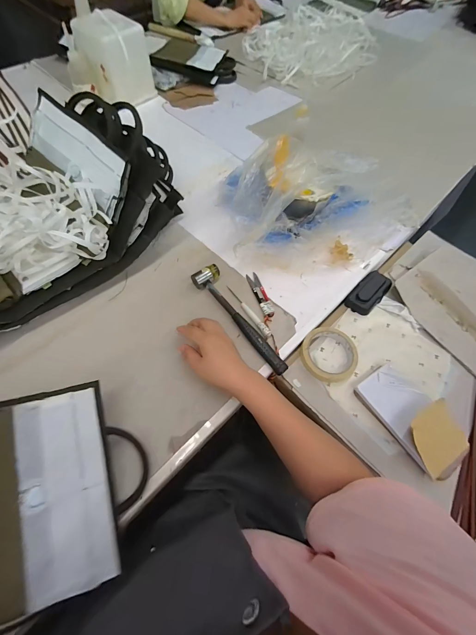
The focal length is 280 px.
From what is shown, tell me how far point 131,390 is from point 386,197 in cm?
58.8

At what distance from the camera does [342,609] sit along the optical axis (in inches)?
6.80

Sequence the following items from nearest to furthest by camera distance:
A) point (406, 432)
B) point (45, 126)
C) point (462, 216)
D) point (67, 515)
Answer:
point (67, 515) < point (406, 432) < point (45, 126) < point (462, 216)

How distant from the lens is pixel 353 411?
1.496 feet

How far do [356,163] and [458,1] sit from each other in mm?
2131

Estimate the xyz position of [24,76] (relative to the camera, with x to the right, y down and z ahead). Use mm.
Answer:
(-673, -757, 881)

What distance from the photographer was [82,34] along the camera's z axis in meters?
0.749

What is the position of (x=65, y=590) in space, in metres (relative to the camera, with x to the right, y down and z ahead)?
(-0.187, 0.297, 0.305)

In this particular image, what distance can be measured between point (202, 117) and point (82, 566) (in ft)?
3.290

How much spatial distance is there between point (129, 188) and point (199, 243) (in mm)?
166

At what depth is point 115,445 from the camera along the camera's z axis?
1.210 feet

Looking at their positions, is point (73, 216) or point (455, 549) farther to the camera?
point (73, 216)

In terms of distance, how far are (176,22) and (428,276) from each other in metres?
1.310

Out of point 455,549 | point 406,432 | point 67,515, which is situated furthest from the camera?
point 406,432

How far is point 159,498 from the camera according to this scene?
46.4 centimetres

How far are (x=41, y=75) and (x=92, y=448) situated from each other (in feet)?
3.912

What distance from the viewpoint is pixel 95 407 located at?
369 millimetres

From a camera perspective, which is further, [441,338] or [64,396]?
[441,338]

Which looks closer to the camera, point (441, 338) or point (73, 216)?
point (73, 216)

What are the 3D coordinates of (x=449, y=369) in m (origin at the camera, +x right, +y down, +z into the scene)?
(0.374, 0.092, 0.494)

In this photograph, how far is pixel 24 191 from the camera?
20.09 inches

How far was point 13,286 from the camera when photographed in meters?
0.454

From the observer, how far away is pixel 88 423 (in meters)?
0.360
